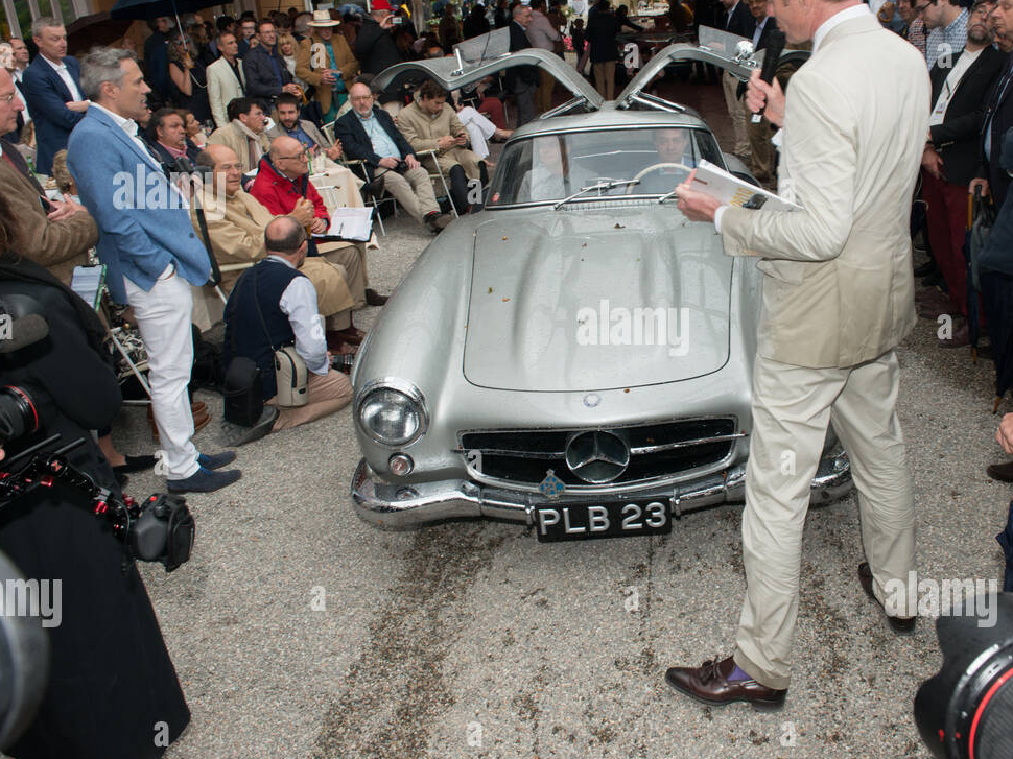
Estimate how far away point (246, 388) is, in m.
4.559
